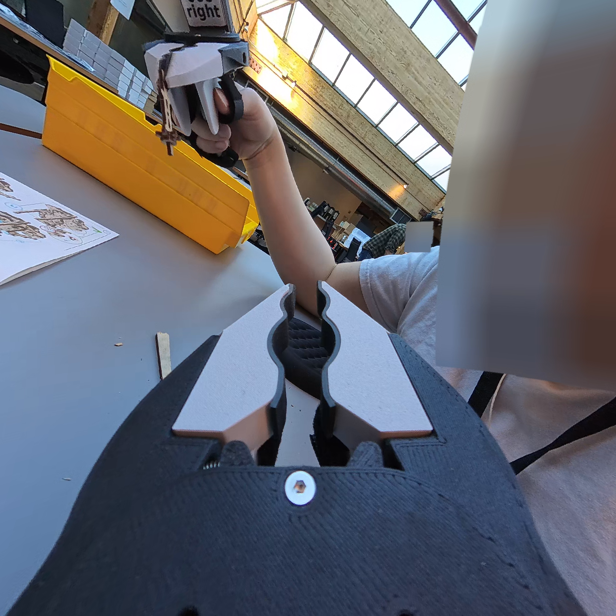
1. Checking: how far is the spot at (439,50) from my camera right now? Give it in m. Leave out the unit.
3.865
2. How far is the spot at (459,596) from where the picture was taken? Give it in m. Leave out the unit.
0.038
3. I'm checking: the spot at (137,25) further than 9 metres from the camera?
Nope.
